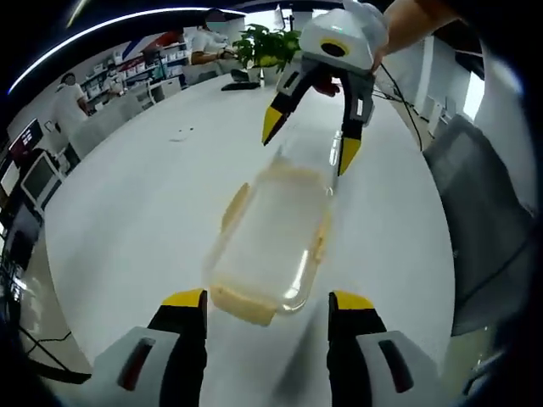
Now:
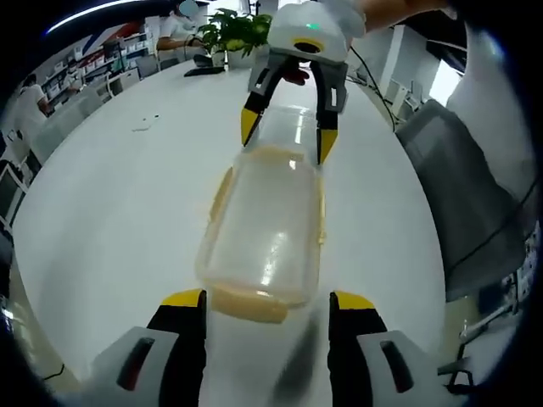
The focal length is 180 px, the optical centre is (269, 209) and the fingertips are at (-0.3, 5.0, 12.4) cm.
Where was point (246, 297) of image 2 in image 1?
[244, 299]
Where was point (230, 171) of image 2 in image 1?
[245, 187]
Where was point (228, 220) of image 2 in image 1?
[240, 230]
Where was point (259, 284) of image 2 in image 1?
[258, 288]
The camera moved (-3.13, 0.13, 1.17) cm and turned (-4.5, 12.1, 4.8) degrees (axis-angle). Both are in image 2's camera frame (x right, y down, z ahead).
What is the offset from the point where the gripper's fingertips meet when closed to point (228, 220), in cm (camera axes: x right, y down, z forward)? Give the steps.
Match in image 1: (240, 230)
Lens distortion: small
Corrected for the turn = (240, 230) rotated by (4.5, -12.1, -4.8) degrees = (201, 221)
Shift in x = 201 − 228 = -27 px
Pixels from centre = 201 − 269 = -68 px
Depth = (focal length × move right − pixels from centre × move ahead) ÷ shift = (180 × (-3.13) − (-68) × 1.17) ÷ (-27) = (-563.4 − (-79.56)) ÷ (-27) = -483.84 ÷ (-27) = 17.9 cm
Right of the camera = (x − centre x) × depth ÷ focal length = (228 − 269) × 17.9 ÷ 180 = -4.1 cm
Down from the camera = (y − centre y) × depth ÷ focal length = (220 − 209) × 17.9 ÷ 180 = 1.1 cm
Offset = (right, down, depth) − fingertips = (-4.1, 1.1, 17.9) − (-0.3, 5.0, 12.4) = (-3.8, -3.9, 5.5) cm
Between the fingers? no
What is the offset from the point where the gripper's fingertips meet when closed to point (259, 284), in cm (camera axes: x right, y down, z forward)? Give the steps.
Match in image 1: (258, 288)
Lens distortion: small
Corrected for the turn = (258, 288) rotated by (4.5, -12.1, -4.8) degrees = (226, 276)
Shift in x = 226 − 259 = -33 px
Pixels from centre = 226 − 269 = -43 px
Depth = (focal length × move right − pixels from centre × move ahead) ÷ shift = (180 × (-3.13) − (-43) × 1.17) ÷ (-33) = (-563.4 − (-50.31)) ÷ (-33) = -513.09 ÷ (-33) = 15.5 cm
Right of the camera ≈ -0.9 cm
Down from the camera ≈ 6.8 cm
Offset = (right, down, depth) − fingertips = (-0.9, 6.8, 15.5) − (-0.3, 5.0, 12.4) = (-0.6, 1.8, 3.1) cm
Between the fingers? no
